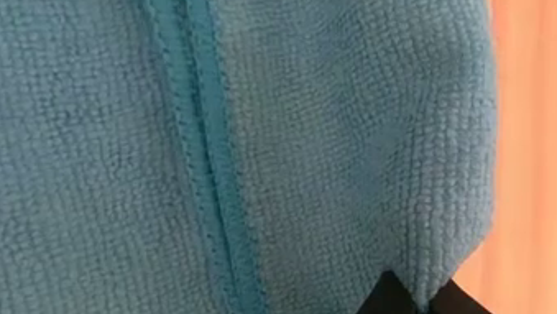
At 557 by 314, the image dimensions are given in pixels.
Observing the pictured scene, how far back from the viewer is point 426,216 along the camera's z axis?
0.303 feet

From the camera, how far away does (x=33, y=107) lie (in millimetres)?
112

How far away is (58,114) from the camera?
0.372 ft

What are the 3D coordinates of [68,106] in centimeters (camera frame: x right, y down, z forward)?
(-4.0, -1.0, 11.4)

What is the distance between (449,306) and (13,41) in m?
0.093

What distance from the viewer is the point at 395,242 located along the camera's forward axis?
0.096 meters

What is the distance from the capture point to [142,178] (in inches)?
4.63

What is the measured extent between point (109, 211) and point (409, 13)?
0.072m

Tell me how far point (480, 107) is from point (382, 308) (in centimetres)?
4.3

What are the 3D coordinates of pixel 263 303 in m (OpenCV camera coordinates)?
(-0.003, 0.032, 0.118)

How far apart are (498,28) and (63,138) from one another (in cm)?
12.2

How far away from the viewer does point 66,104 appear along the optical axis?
11.4cm

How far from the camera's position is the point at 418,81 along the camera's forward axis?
10.0 cm

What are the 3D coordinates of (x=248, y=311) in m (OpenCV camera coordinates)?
(-0.006, 0.034, 0.119)

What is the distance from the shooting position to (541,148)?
0.165 metres

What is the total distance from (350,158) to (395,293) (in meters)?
0.031

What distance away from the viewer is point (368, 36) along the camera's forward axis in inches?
4.16

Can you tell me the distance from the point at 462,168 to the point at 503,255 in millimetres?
82
